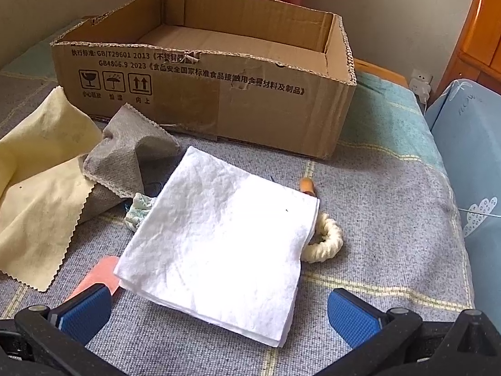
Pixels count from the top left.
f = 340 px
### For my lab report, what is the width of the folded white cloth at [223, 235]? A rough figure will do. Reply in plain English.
It measures about 0.09 meters.

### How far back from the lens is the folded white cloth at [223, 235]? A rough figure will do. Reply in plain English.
Estimated at 0.20 meters.

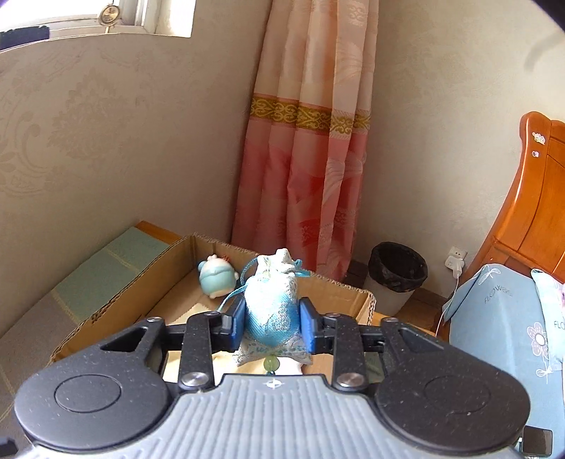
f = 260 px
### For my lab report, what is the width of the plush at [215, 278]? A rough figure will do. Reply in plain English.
It measures about 0.05 meters.

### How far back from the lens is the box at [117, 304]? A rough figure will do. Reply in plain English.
Estimated at 0.24 meters.

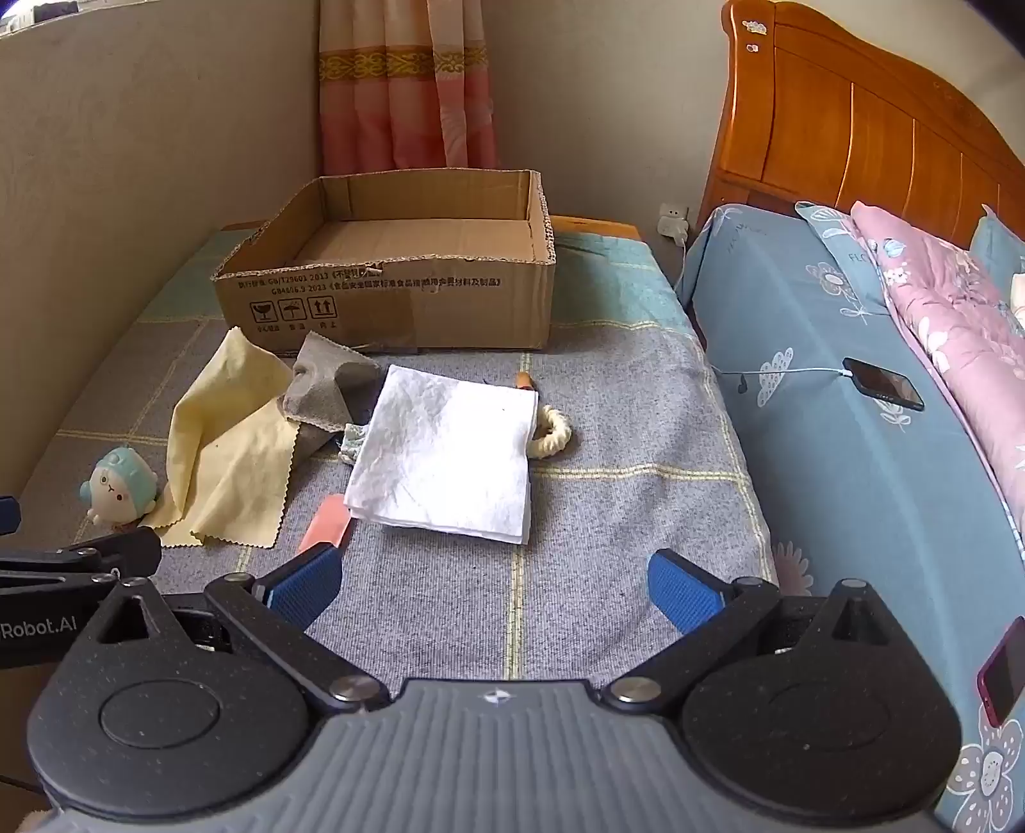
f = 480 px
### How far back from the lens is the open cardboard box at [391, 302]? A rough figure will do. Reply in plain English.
Estimated at 0.32 meters.

